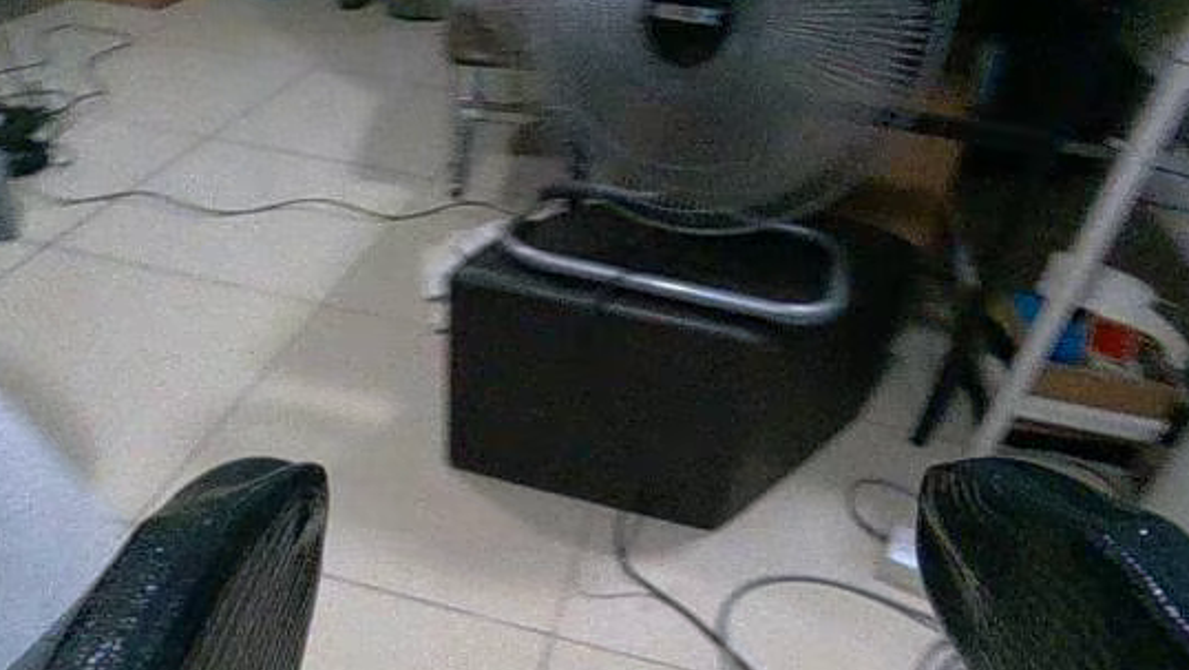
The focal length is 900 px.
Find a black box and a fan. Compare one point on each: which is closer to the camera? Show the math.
Black box: at (630, 379), depth ≈ 102.2 cm
Fan: at (734, 40), depth ≈ 84.8 cm
Compare the depths: 84.8 < 102.2
Answer: fan
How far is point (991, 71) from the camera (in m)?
1.04
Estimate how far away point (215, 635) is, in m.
0.07
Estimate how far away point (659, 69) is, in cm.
89.0
